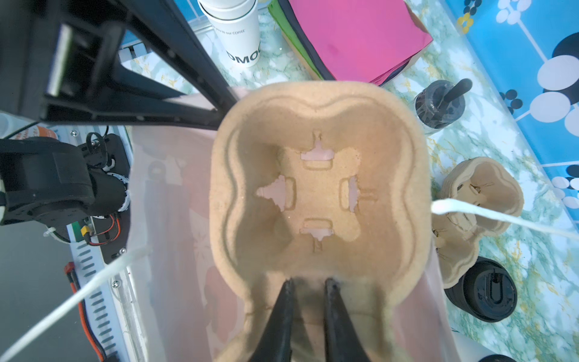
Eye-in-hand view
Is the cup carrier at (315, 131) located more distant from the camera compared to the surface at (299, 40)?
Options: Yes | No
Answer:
No
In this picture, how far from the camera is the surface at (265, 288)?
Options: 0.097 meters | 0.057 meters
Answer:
0.097 meters
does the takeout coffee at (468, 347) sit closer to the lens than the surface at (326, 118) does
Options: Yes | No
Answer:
No
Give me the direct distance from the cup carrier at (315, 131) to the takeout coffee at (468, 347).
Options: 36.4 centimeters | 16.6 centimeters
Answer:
36.4 centimeters
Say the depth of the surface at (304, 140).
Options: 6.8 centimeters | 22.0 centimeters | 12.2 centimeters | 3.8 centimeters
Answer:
12.2 centimeters
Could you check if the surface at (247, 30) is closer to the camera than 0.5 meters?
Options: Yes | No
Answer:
Yes
